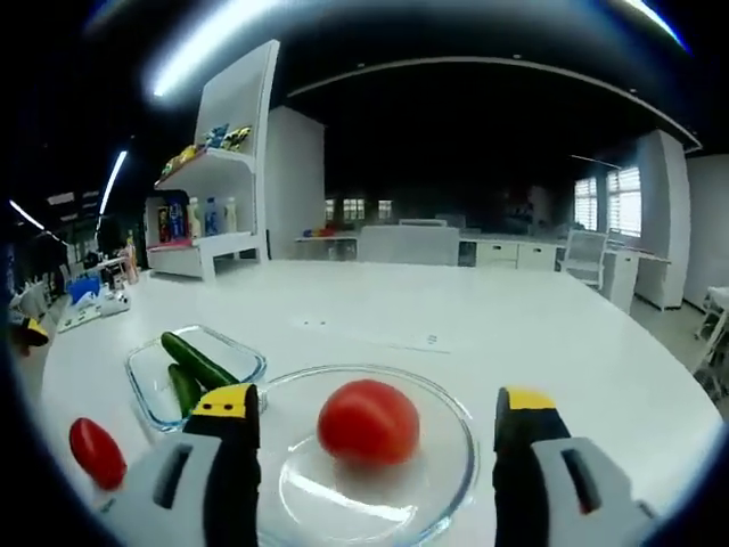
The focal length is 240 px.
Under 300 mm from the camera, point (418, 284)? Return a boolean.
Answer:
False
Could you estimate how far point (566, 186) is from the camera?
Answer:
2789 mm.
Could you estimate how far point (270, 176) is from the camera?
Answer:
2471 mm.
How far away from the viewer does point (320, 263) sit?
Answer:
1043 mm.
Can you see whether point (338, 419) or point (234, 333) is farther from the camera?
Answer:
Point (234, 333).
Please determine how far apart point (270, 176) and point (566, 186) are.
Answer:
4347 mm.
